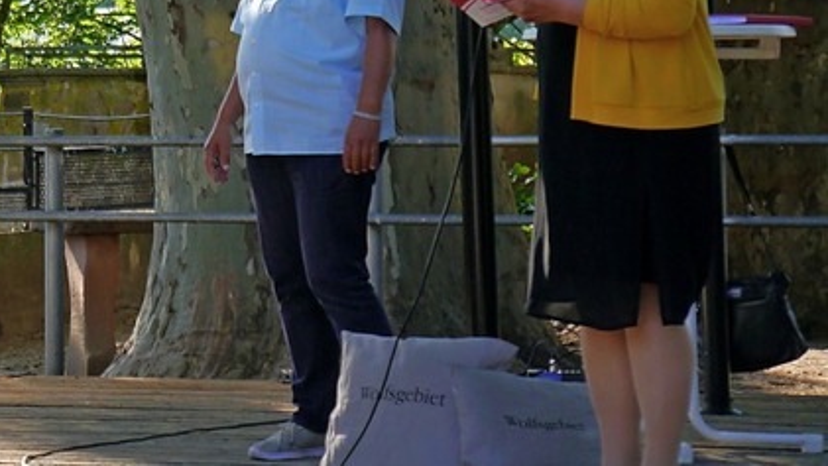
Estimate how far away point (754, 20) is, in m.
8.02
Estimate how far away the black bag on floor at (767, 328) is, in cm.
840.0
